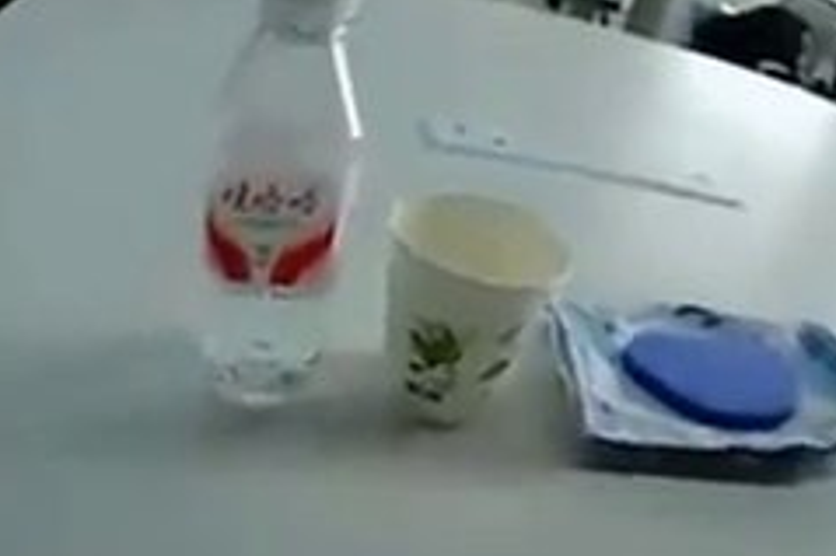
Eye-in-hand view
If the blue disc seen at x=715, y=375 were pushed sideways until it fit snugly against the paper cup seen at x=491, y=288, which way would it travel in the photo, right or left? Left
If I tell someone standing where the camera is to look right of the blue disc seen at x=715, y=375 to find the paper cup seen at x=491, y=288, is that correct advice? No
